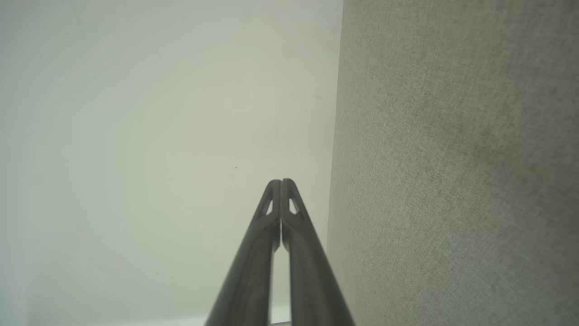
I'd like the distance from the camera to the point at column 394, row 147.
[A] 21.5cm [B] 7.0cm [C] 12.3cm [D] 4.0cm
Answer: A
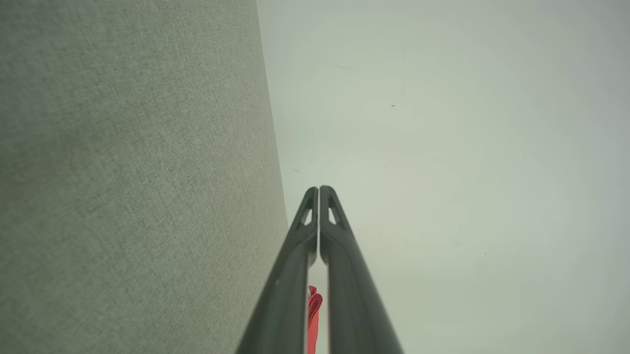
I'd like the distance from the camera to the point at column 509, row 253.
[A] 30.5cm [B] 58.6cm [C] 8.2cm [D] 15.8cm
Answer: B
